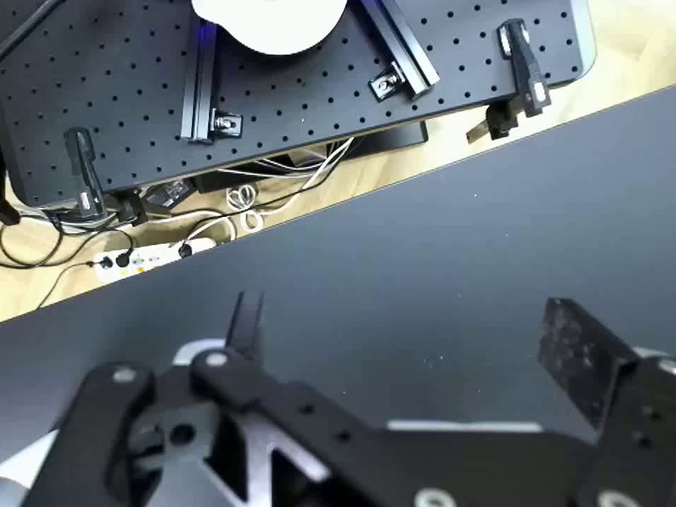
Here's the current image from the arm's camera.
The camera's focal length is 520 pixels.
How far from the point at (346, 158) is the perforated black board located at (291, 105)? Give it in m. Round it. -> 0.83 m.
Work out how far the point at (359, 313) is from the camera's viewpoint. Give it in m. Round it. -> 0.61 m.
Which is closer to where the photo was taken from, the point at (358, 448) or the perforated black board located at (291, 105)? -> The point at (358, 448).
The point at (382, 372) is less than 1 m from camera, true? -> Yes.
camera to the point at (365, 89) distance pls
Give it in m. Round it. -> 0.60 m.
